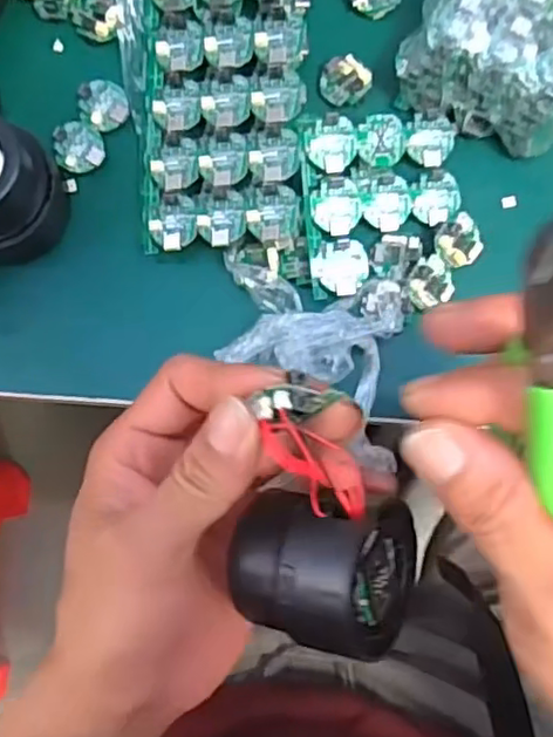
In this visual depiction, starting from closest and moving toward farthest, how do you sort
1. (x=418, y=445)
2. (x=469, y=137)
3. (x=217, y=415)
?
(x=418, y=445), (x=217, y=415), (x=469, y=137)

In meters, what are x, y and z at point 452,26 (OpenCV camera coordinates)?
(0.074, -0.143, 0.327)

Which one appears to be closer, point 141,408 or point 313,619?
point 313,619

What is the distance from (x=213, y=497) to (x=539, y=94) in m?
0.226

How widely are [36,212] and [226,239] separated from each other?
3.53 inches

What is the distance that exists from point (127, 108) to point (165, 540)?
0.235 m

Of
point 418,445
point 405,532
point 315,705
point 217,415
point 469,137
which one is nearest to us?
point 418,445

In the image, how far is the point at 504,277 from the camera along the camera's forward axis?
1.164 ft

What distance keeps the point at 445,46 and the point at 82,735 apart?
12.19 inches

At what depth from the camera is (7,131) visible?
32.5 centimetres

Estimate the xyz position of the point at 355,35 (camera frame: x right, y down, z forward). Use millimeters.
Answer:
(38, -160, 374)

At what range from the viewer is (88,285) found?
369 millimetres

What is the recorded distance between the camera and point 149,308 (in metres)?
0.375

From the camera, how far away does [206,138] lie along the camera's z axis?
347 mm

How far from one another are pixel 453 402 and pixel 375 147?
18.6cm

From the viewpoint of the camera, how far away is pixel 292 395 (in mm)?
224

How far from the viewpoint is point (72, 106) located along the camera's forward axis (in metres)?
0.370

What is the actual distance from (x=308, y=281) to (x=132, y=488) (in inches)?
5.78

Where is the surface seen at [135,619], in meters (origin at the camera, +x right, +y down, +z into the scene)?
(-0.045, 0.080, 0.221)

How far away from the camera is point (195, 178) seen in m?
0.346

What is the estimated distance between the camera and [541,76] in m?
0.323

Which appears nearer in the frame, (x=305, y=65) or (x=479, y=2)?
(x=479, y=2)
